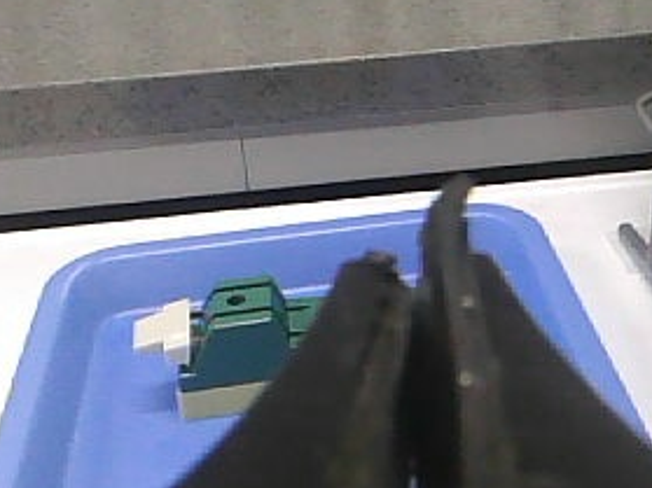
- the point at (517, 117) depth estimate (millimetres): 725
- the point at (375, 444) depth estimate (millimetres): 88
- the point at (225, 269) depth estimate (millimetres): 637
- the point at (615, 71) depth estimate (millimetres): 708
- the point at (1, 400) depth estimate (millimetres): 589
